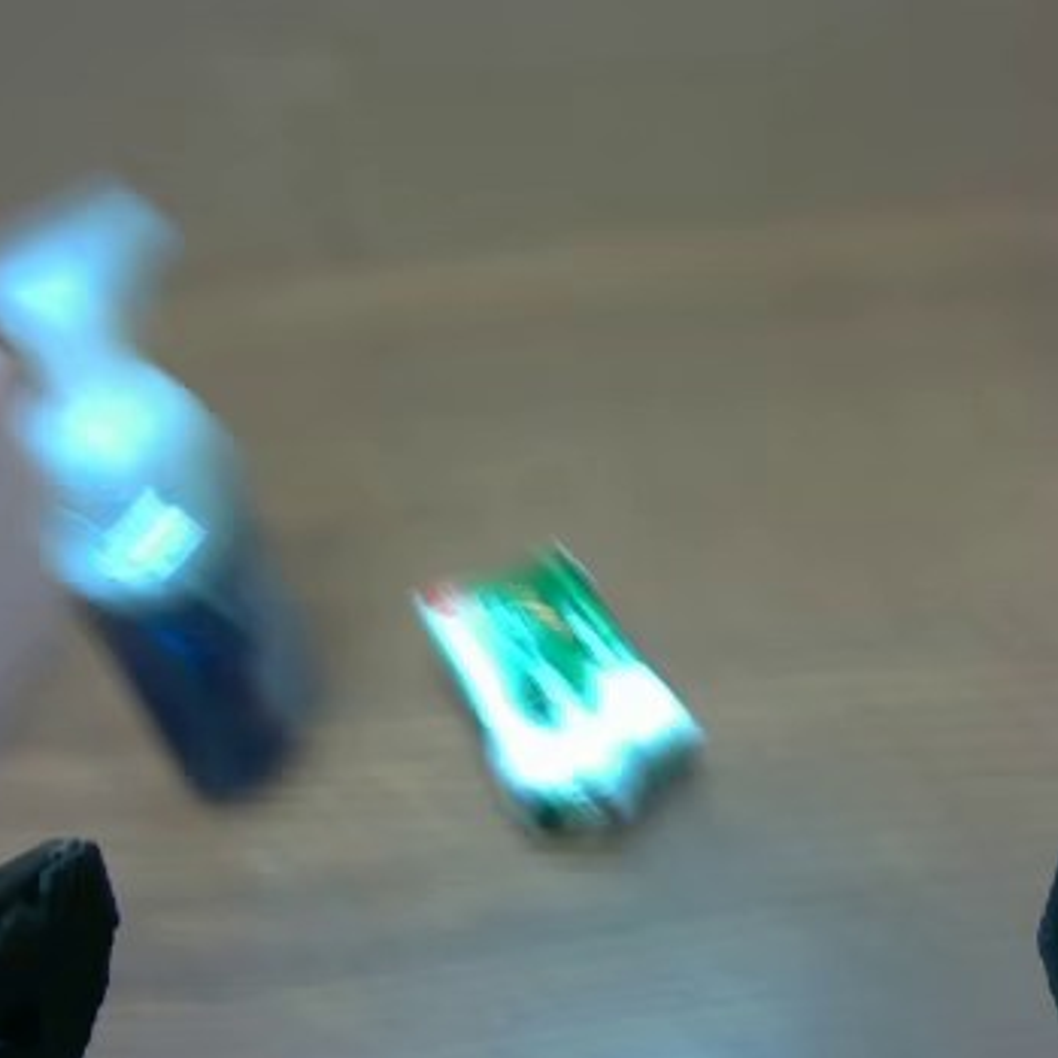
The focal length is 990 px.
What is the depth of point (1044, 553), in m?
0.350
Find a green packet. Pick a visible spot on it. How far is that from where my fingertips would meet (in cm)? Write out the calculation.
Where the fingertips would meet: at (562, 903), depth ~ 9.5 cm
Green packet: at (589, 729), depth ~ 27.9 cm
Ahead = object depth - fingertip depth = 27.9 - 9.5 = 18.4 cm
Right of the fingertips ~ 0.7 cm
Down from the fingertips ~ 1.8 cm
Distance = sqrt(ahead**2 + right**2 + down**2) = sqrt(18.4**2 + 0.7**2 + 1.8**2) = 18.5 cm
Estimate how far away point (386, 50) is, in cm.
52.8
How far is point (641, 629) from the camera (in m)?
0.344
